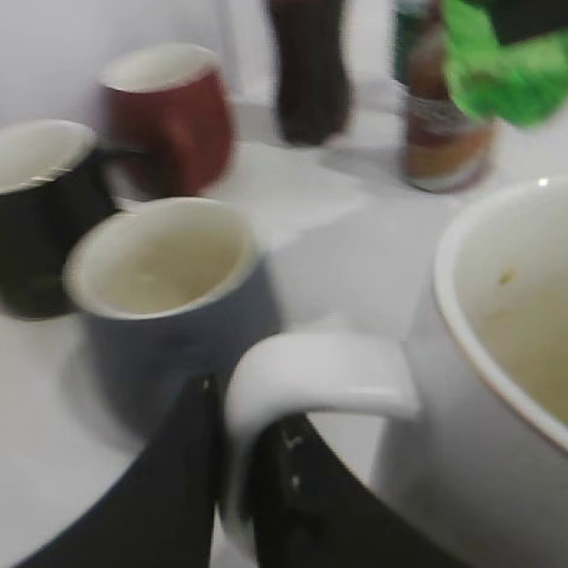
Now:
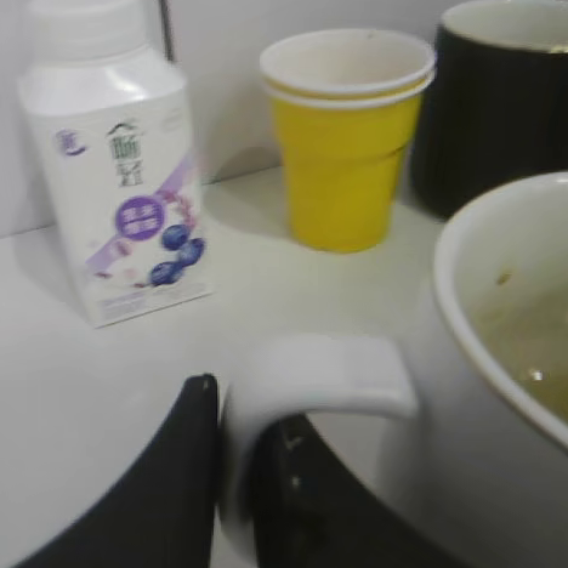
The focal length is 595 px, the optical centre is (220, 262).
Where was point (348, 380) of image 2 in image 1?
moved
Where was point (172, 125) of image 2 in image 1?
out of view
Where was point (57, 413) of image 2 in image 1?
out of view
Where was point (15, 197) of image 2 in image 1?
out of view
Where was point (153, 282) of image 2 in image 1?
out of view
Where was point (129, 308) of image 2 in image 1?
out of view
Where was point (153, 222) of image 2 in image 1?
out of view
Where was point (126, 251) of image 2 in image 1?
out of view
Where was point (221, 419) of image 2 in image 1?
on the gripper
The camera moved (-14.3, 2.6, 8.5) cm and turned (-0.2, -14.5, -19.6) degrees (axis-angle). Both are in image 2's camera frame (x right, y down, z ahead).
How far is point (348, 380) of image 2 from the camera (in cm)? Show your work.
Same point in image 1: it moved, so can't triangulate
Depth: about 8.8 cm
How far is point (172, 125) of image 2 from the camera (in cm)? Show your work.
Same point in image 1: out of view, so can't triangulate
Depth: about 21.1 cm
